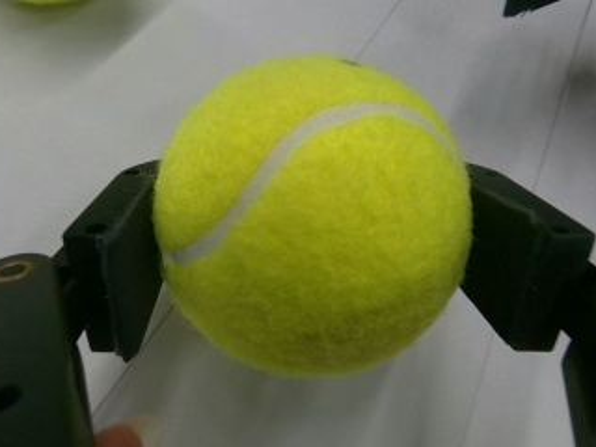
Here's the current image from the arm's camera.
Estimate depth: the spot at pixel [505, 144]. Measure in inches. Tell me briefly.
The camera is separated from the spot at pixel [505, 144] by 7.2 in.
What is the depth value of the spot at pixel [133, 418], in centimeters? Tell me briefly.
The camera is separated from the spot at pixel [133, 418] by 9.9 cm.
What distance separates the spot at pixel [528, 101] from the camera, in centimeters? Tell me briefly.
From the lens, the spot at pixel [528, 101] is about 20.1 cm away.
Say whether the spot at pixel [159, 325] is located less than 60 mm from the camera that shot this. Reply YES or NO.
NO
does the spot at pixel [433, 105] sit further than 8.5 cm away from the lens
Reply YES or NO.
YES
